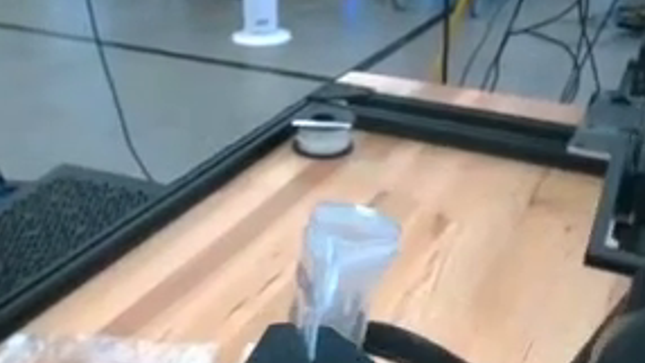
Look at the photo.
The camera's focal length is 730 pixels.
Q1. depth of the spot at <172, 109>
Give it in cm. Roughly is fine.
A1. 305cm

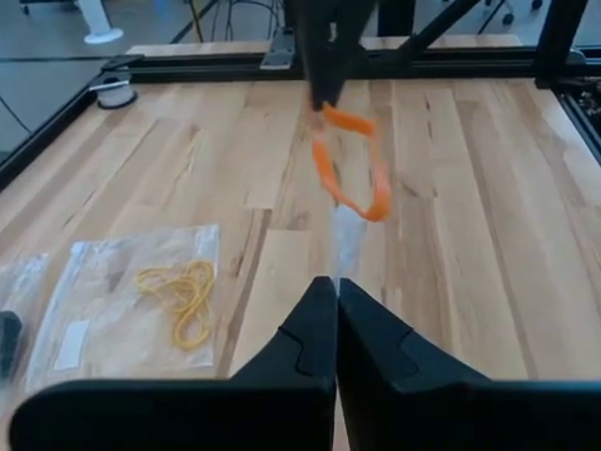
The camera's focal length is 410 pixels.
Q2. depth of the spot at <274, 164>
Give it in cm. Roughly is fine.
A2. 51cm

